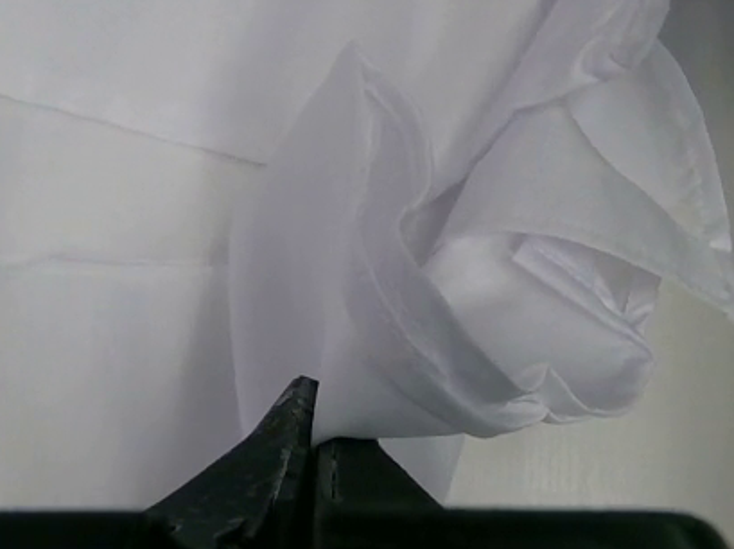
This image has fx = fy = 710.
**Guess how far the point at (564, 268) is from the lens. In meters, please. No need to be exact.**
About 0.17 meters

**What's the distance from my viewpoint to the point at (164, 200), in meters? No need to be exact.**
About 0.23 meters

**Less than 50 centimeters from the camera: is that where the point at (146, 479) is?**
Yep

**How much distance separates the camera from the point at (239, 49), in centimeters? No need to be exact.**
About 25 centimeters

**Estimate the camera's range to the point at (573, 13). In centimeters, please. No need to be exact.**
About 21 centimeters

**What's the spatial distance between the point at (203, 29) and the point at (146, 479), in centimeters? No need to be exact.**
About 15 centimeters

